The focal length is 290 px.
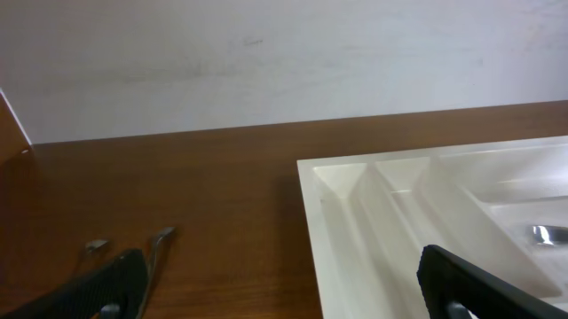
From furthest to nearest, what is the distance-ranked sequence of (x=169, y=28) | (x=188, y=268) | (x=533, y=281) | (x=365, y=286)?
(x=169, y=28) > (x=188, y=268) > (x=365, y=286) > (x=533, y=281)

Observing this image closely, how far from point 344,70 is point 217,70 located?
0.252m

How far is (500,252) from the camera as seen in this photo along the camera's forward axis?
9.99 inches

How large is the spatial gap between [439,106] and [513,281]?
45.9 cm

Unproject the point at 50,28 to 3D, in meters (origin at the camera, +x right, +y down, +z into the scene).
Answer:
(-0.433, -0.243, 0.526)

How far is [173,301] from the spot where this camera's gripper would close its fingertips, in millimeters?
229

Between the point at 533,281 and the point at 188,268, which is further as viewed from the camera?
the point at 188,268

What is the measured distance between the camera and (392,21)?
53.5cm

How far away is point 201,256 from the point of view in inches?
12.47

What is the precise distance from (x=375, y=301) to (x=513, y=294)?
0.226 meters

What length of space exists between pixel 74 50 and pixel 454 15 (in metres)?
0.723

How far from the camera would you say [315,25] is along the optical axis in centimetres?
53.4

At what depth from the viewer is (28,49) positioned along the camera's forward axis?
1.774 feet

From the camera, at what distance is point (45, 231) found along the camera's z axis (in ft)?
1.219

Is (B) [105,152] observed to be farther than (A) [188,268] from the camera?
Yes

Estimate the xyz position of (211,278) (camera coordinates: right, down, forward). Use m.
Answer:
(-0.075, 0.120, 0.291)

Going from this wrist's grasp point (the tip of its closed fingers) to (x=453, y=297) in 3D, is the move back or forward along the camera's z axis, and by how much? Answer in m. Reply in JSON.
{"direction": "back", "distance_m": 0.017}

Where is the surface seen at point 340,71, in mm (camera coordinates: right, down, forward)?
(110, -178, 574)

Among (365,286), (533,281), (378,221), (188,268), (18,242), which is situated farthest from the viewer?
(18,242)

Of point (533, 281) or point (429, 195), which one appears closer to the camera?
point (533, 281)

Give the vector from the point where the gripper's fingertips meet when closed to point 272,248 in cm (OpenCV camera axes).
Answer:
(-1.4, 6.4, 22.4)

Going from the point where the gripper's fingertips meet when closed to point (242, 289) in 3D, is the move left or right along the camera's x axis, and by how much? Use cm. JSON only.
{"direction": "left", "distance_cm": 4.0}

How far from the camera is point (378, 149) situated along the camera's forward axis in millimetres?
492

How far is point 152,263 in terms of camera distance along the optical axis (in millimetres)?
312

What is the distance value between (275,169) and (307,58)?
24.3 cm

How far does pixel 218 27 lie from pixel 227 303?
0.468 metres

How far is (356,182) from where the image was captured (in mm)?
378
